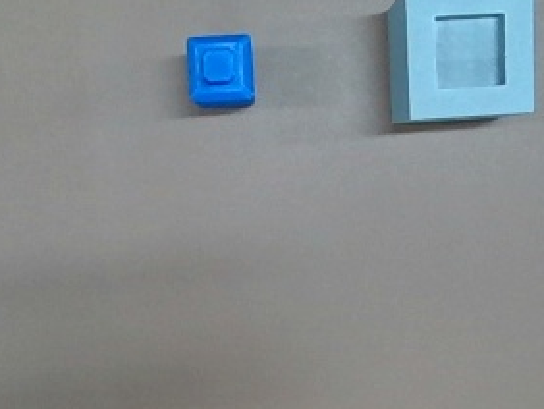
1. Let me know the depth of the point at (288, 232). Measure in centimeters. Roughly is fine.
62
2. How far do you reckon the point at (537, 213) is from the point at (288, 232)? Measure in centimeters. Roughly is fine.
21
3. Give me the range from the camera to the point at (278, 392). Measure in centimeters. Roughly is fine.
63
4. How far does the point at (159, 315) sit from the point at (278, 392)? Measure in centimeters. Roughly is fine.
12
5. Tell me how far into the scene the point at (159, 315) sits, measured from the camera. Measure in centimeters. Roughly is fine.
62
6. How far does the point at (43, 99) lie from the point of view of this shot? Measure in centimeters. Roughly is fine.
61
